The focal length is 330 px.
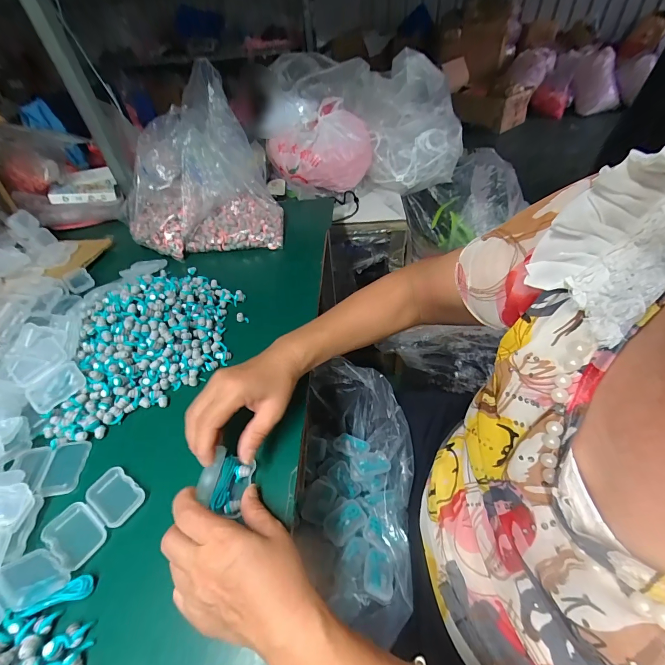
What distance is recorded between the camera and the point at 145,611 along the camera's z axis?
0.265 m

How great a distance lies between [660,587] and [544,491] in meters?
0.074

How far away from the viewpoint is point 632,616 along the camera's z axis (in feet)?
0.518

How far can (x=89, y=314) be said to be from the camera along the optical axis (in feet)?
1.444

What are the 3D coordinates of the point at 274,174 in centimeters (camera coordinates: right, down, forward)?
(-15.0, -40.8, 84.9)

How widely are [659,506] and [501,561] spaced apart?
13.5 centimetres

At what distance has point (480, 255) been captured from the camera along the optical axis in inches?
12.04

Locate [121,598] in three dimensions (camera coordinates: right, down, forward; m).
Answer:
(-0.174, 0.219, 0.272)

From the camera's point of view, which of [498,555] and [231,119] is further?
[231,119]

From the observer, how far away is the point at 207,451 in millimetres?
285

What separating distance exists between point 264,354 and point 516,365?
0.230 metres

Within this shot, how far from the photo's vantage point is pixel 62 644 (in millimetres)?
245

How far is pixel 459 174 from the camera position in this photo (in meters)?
0.831

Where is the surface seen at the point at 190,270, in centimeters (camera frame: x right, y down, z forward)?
(-25.5, -11.1, 59.1)

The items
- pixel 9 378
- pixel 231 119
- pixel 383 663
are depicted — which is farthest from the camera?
pixel 231 119

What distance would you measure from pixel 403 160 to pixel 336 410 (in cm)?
66.9

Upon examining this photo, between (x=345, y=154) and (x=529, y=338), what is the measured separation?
26.65 inches

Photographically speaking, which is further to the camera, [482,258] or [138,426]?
[138,426]

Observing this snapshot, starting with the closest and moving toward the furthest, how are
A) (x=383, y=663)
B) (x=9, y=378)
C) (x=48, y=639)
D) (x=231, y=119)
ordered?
(x=383, y=663)
(x=48, y=639)
(x=9, y=378)
(x=231, y=119)

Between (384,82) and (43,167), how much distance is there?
77.4cm

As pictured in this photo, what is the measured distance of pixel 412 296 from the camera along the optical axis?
0.387 metres

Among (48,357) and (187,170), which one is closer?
(48,357)

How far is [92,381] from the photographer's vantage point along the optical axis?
0.386m
